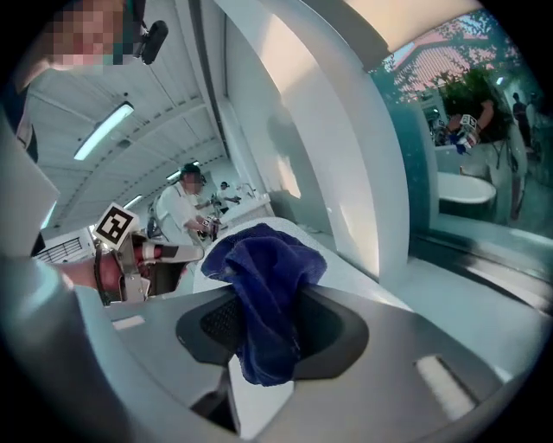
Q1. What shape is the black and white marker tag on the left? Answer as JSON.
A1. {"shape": "square"}

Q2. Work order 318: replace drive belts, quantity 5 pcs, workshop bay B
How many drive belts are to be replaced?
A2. 5 pcs

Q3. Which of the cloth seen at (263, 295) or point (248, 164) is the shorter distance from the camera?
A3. cloth seen at (263, 295)

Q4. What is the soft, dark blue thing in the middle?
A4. It is a crumpled cloth, which looks like a small towel.

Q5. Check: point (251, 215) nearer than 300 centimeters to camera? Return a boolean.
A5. true

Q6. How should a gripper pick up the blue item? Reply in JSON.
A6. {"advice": "Pinch a raised fold, close firmly, and lift slowly so it doesn't snag or slip."}

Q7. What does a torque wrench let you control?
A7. How tightly a fastener is turned

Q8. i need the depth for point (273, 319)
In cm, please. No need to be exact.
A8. 8

